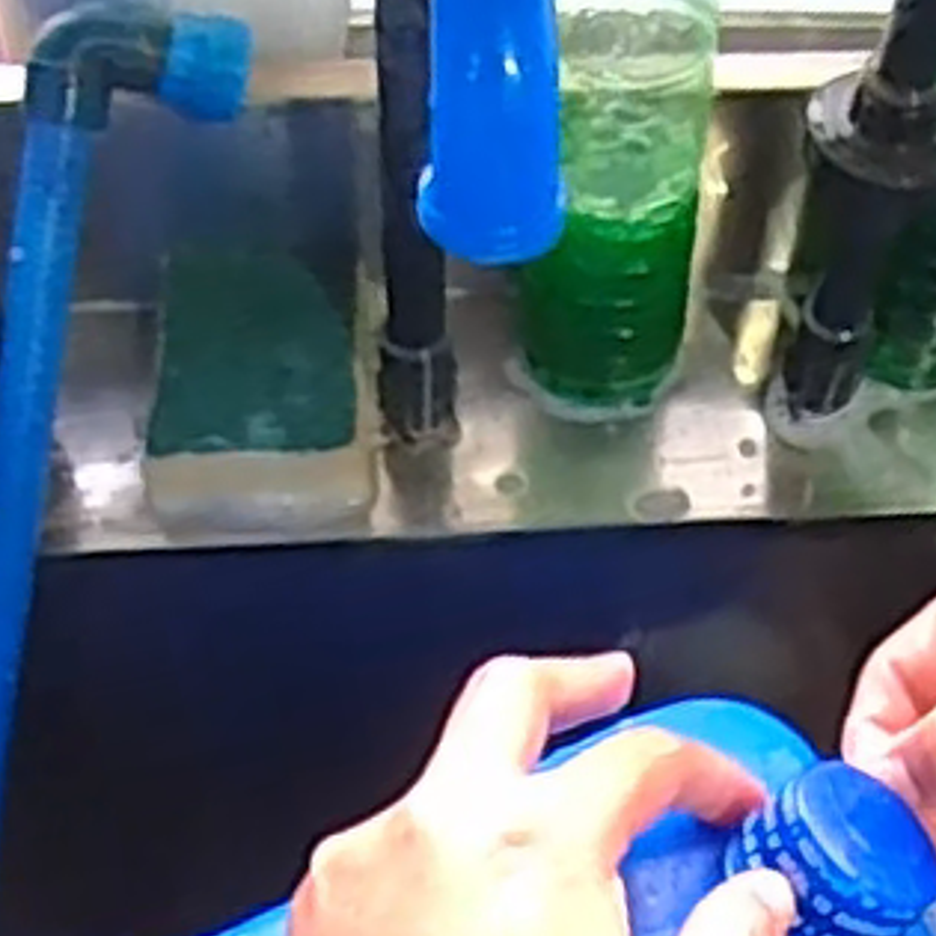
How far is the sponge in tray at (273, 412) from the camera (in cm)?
60.5
